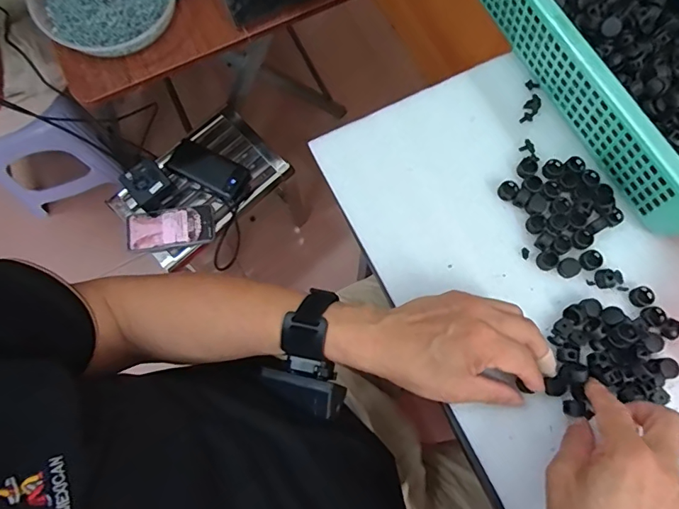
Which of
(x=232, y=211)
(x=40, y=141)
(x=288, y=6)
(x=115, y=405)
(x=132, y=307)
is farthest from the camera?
(x=40, y=141)

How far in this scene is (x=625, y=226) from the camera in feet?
1.39

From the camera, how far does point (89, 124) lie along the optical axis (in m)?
1.00

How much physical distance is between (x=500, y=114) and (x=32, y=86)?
938 mm

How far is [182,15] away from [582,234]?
0.69m

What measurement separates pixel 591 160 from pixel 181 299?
385mm

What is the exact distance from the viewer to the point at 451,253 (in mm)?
427

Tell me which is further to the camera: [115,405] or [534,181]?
[534,181]

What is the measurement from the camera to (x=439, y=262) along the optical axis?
425 millimetres

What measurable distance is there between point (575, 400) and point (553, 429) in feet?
0.10

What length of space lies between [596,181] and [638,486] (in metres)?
0.26

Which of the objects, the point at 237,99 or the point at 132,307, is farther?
the point at 237,99

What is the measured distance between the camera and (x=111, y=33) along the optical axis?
0.74 m

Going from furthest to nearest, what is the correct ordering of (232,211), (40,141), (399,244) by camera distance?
(40,141)
(232,211)
(399,244)

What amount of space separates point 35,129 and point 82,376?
90.2 centimetres

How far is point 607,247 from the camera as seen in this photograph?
1.367 ft

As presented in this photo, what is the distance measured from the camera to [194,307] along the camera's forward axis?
1.267 feet

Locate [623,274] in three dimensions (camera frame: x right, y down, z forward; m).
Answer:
(0.246, 0.018, 0.410)

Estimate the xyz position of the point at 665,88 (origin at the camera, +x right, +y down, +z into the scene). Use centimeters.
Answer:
(27.8, -14.1, 40.3)

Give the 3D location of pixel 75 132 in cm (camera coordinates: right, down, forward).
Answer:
(-54.7, -25.3, 97.8)

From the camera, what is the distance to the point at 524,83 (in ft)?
1.54

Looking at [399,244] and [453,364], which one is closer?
[453,364]

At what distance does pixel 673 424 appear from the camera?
328 millimetres
